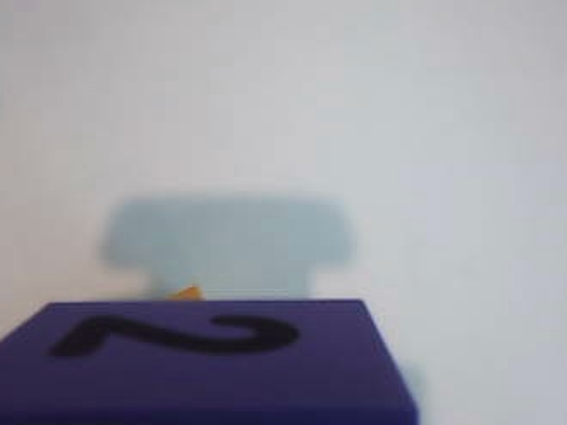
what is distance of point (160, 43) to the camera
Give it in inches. 12.0 in.
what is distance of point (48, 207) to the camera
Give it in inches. 11.1 in.
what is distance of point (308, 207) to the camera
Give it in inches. 11.8 in.
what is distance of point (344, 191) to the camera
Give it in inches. 11.9 in.
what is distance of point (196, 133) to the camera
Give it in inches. 11.7 in.
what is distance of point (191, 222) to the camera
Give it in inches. 11.4 in.
